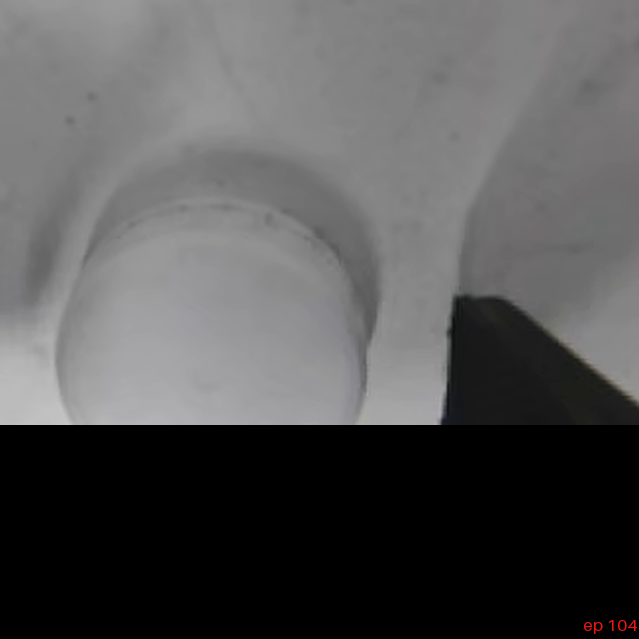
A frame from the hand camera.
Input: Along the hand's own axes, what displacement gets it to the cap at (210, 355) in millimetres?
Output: To get to the cap at (210, 355): 0 millimetres right, 5 millimetres up and 4 millimetres back.
